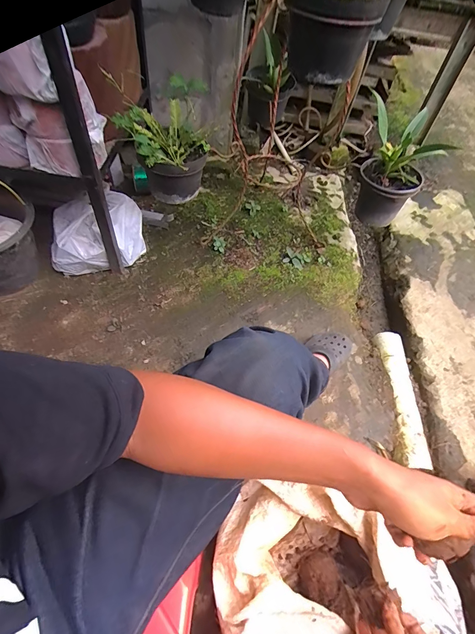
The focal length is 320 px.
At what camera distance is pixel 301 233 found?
1207 millimetres

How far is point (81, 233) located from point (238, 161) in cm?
68.7

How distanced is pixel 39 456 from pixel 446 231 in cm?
149.6

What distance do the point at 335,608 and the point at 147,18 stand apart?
4.570ft

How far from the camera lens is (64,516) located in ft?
1.043

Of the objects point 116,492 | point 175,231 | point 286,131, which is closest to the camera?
point 116,492

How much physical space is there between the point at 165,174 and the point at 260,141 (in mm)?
847

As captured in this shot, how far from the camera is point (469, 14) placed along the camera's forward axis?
1.050 m

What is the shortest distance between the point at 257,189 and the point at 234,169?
0.411 feet

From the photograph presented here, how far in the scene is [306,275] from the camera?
1090 mm

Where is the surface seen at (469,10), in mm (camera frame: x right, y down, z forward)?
(755, -996, 1053)

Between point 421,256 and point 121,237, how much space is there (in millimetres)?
1046

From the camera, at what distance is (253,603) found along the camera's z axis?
20.15 inches

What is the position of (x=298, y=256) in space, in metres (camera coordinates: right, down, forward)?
(0.211, -0.210, 1.130)

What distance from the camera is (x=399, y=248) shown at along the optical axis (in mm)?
1225

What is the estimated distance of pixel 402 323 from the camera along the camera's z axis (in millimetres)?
1041

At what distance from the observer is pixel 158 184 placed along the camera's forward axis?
82.7cm

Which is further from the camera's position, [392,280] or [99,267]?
[392,280]

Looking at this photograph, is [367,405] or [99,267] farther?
[99,267]

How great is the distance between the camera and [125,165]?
4.129 ft

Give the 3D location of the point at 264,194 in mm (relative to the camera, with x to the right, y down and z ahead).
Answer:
(110, -503, 1325)

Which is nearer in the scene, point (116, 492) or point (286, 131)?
point (116, 492)

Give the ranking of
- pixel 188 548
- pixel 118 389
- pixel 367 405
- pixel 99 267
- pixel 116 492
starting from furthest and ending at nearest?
pixel 99 267
pixel 367 405
pixel 188 548
pixel 116 492
pixel 118 389
